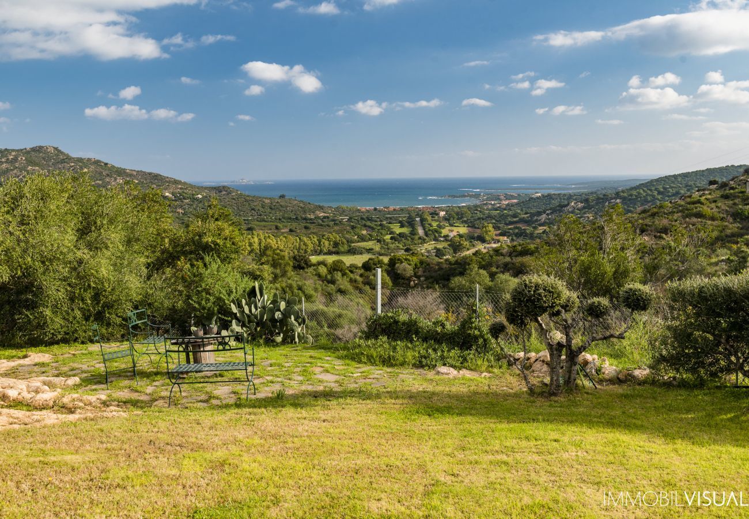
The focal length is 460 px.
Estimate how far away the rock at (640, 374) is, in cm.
668.0
